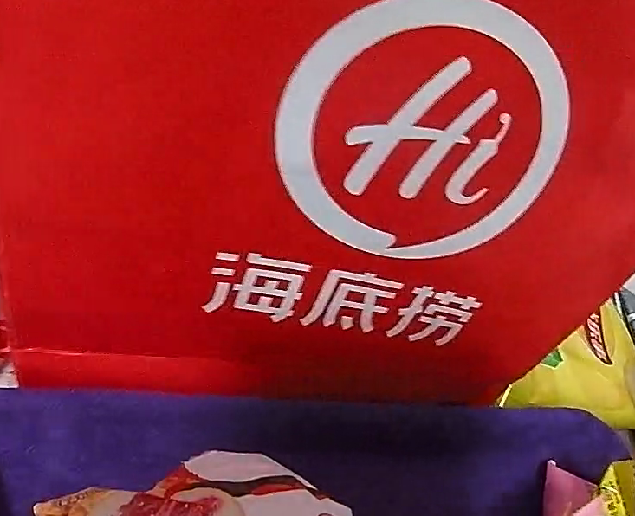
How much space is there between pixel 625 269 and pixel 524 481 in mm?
130

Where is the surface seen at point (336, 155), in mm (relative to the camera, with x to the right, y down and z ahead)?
(5, -27, 138)

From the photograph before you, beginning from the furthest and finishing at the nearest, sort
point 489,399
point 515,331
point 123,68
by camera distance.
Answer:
point 489,399 > point 515,331 > point 123,68

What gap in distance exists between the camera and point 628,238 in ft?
0.57

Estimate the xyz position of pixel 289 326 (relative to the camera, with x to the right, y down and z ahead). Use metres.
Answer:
(-0.009, 0.024, 0.181)

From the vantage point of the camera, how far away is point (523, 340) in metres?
0.21

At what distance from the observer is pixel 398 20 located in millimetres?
113

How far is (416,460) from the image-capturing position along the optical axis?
0.769ft

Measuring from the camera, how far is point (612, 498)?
0.611 ft

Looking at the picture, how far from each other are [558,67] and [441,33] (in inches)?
1.37

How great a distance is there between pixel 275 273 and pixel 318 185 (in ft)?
0.11

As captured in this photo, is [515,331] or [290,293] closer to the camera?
[290,293]

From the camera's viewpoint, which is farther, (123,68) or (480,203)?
(480,203)

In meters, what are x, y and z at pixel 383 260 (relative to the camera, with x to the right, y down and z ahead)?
(0.020, 0.000, 0.166)

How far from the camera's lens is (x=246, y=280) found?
16.3cm

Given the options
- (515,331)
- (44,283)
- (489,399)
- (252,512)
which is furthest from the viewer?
(489,399)

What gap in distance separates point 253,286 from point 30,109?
8.6cm

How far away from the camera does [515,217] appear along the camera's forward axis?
0.531 feet

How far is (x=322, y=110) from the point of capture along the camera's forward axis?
0.421 ft

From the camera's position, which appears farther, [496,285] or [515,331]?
[515,331]

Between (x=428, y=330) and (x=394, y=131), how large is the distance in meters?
0.09

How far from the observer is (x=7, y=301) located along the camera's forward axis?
0.15 m

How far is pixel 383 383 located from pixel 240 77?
13.8 cm
